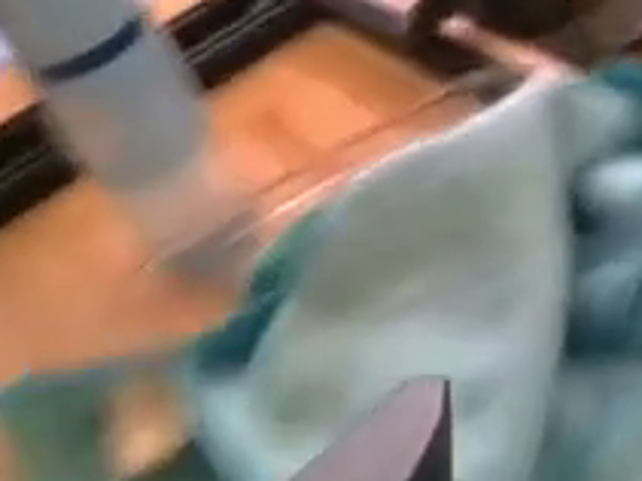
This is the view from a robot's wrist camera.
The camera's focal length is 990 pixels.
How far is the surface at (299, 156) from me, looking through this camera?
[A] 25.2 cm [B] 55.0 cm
[B]
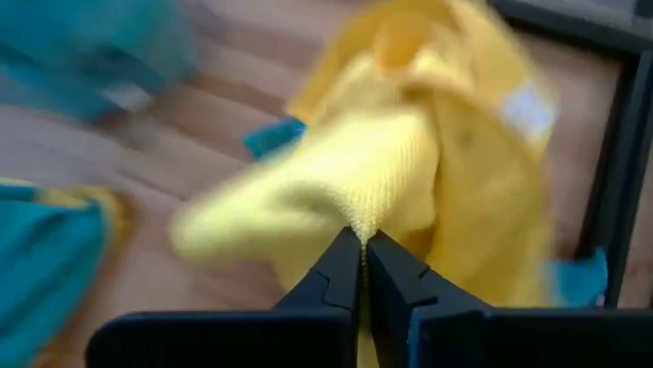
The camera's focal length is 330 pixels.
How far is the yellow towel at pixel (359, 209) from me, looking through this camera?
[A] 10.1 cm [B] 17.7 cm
[A]
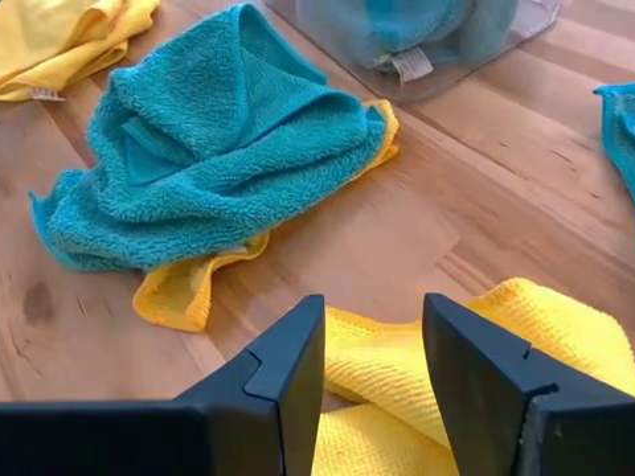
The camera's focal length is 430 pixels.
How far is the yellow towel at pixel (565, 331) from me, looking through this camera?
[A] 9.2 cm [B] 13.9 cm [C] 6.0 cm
[B]
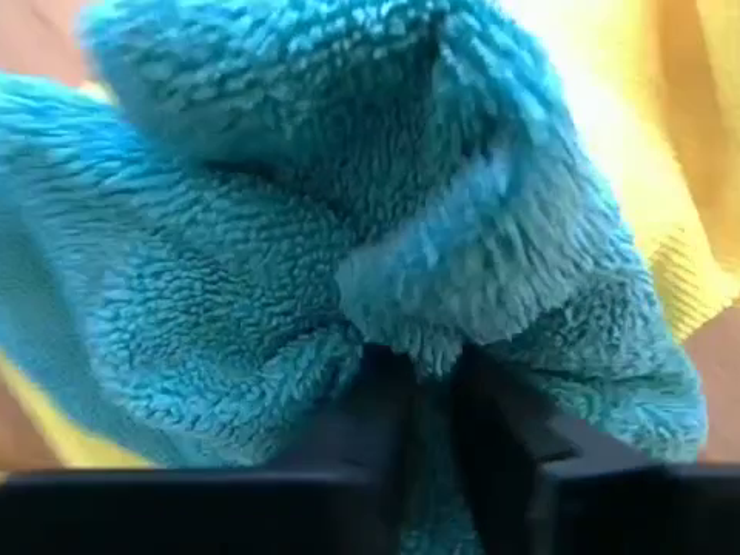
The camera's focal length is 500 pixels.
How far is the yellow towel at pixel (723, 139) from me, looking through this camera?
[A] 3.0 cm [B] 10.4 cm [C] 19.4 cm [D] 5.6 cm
[B]
